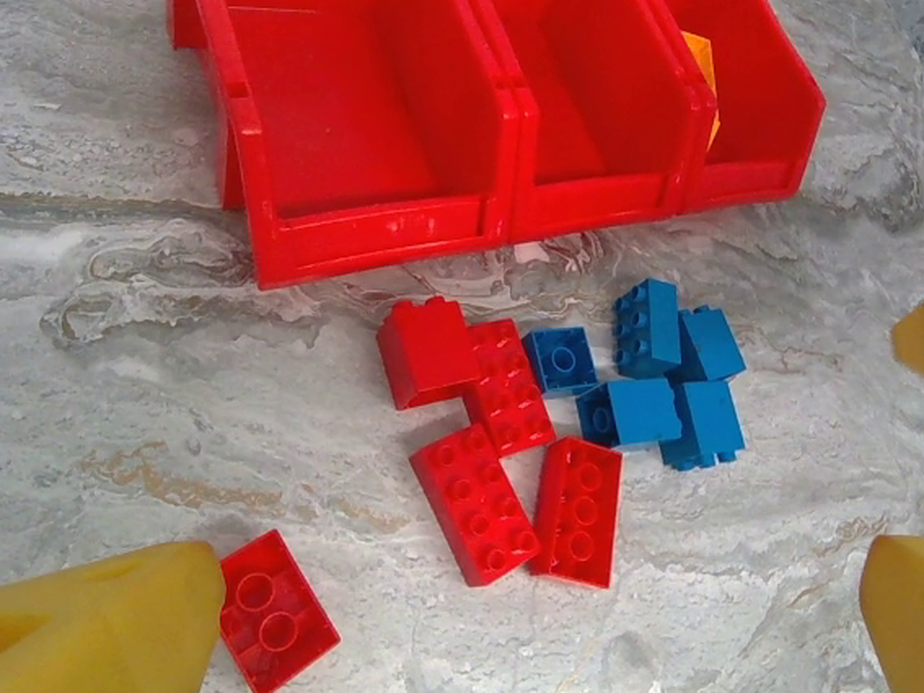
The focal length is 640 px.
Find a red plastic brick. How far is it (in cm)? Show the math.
Pixel: (277, 628)
Opposite edges: (231, 553), (299, 670)
Size in the image = √((299 − 231)² + (670 − 553)²) = 135 px
True size ≈ 4.8 cm
Depth = focal length × true size / size in the image = 640 × 4.8 / 135 = 22.8 cm
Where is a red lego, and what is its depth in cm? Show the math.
Pixel: (577, 504)
Opposite edges: (569, 579), (585, 443)
Size in the image = √((585 − 569)² + (579 − 443)²) = 137 px
True size ≈ 6.2 cm
Depth = focal length × true size / size in the image = 640 × 6.2 / 137 = 29.0 cm
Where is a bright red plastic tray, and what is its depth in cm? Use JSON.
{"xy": [426, 98], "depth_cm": 33.8}
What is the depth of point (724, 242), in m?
0.441
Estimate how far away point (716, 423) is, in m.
0.337
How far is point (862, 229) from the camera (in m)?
0.526
